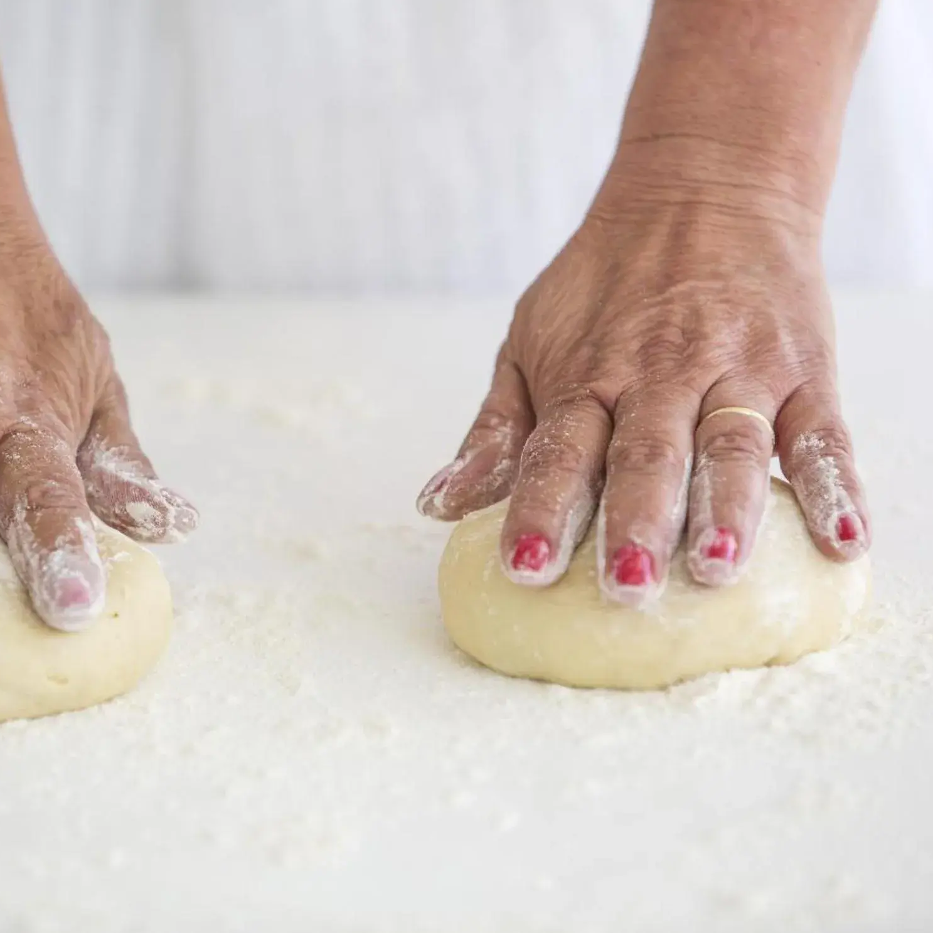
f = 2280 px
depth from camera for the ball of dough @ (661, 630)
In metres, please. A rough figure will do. Roughly 0.74 metres
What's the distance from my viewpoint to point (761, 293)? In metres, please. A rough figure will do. Roughly 0.83 metres
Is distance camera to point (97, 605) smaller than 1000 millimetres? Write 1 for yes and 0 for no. 1
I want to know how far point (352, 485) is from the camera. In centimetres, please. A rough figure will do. Roughly 95 centimetres
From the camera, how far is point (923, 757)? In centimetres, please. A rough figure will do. Roughly 69 centimetres
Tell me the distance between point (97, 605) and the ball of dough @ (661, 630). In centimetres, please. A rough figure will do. Roughly 18 centimetres
